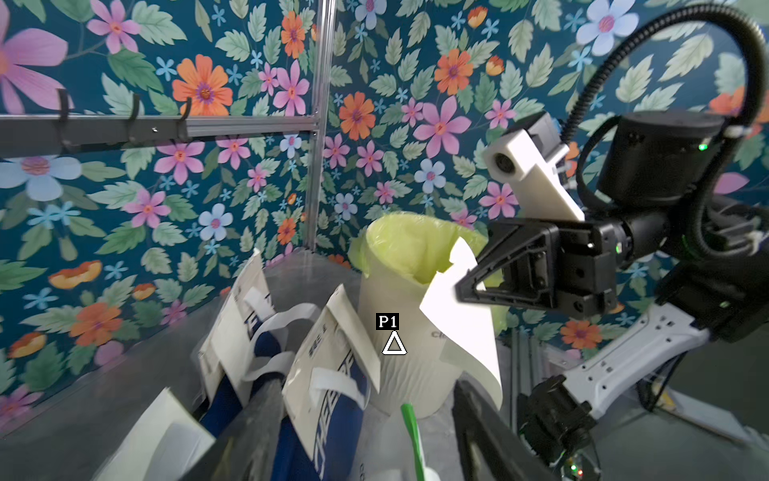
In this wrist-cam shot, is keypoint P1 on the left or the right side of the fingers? Right.
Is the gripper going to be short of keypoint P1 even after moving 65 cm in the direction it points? No.
